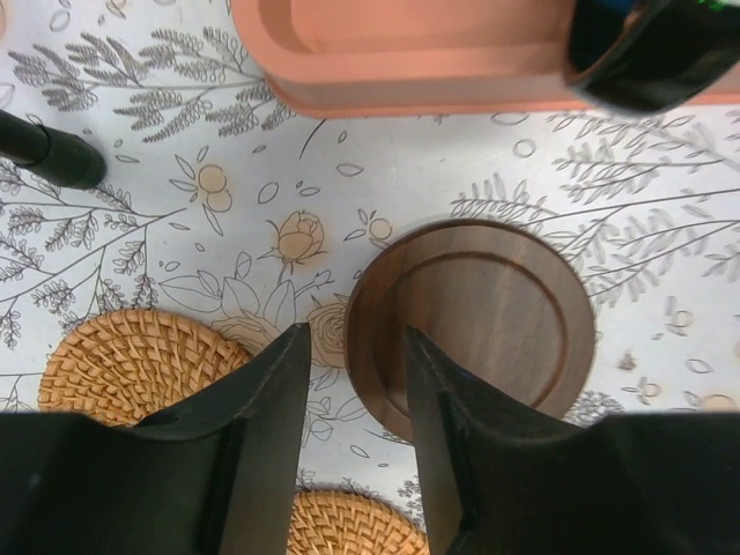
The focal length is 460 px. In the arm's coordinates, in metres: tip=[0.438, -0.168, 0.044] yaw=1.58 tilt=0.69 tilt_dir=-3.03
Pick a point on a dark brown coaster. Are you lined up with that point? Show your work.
Dark brown coaster: pixel (481, 286)
Going straight down, the gripper lands at: (360, 324)
Gap right in the image ≈ 0.041 m
Gap up in the image ≈ 0.015 m
Image right, in the arm's axes = (cos(yaw), sin(yaw)) = (cos(1.58), sin(1.58)) = (-0.009, 1.000)
Image up, in the arm's axes = (-sin(yaw), cos(yaw)) = (-1.000, -0.009)
Move = gap right * image right + gap up * image up = 0.041 * (-0.009, 1.000) + 0.015 * (-1.000, -0.009) = (-0.015, 0.041) m
New position = tip + move = (0.438, -0.168) + (-0.015, 0.041) = (0.423, -0.127) m
Distance to move = sqrt((-0.015)^2 + 0.041^2) = 0.044 m
Lined up (within 0.02 m)? 0.044 >= 0.02, so no
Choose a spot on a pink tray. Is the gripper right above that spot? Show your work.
Pink tray: pixel (338, 58)
Going straight down, the gripper lands at: (360, 324)
Gap right in the image ≈ -0.003 m
Gap up in the image ≈ 0.080 m
Image right, in the arm's axes = (cos(yaw), sin(yaw)) = (cos(1.58), sin(1.58)) = (-0.009, 1.000)
Image up, in the arm's axes = (-sin(yaw), cos(yaw)) = (-1.000, -0.009)
Move = gap right * image right + gap up * image up = -0.003 * (-0.009, 1.000) + 0.080 * (-1.000, -0.009) = (-0.080, -0.004) m
New position = tip + move = (0.438, -0.168) + (-0.080, -0.004) = (0.358, -0.172) m
Distance to move = sqrt((-0.080)^2 + (-0.004)^2) = 0.080 m
Lined up (within 0.02 m)? 0.080 >= 0.02, so no
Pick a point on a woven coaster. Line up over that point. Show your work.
Woven coaster: pixel (130, 363)
Going straight down, the gripper lands at: (360, 324)
Gap right in the image ≈ -0.094 m
Gap up in the image ≈ -0.022 m
Image right, in the arm's axes = (cos(yaw), sin(yaw)) = (cos(1.58), sin(1.58)) = (-0.009, 1.000)
Image up, in the arm's axes = (-sin(yaw), cos(yaw)) = (-1.000, -0.009)
Move = gap right * image right + gap up * image up = -0.094 * (-0.009, 1.000) + (-0.022) * (-1.000, -0.009) = (0.023, -0.094) m
New position = tip + move = (0.438, -0.168) + (0.023, -0.094) = (0.461, -0.262) m
Distance to move = sqrt(0.023^2 + (-0.094)^2) = 0.097 m
Lined up before moving (within 0.02 m)? 0.097 >= 0.02, so no
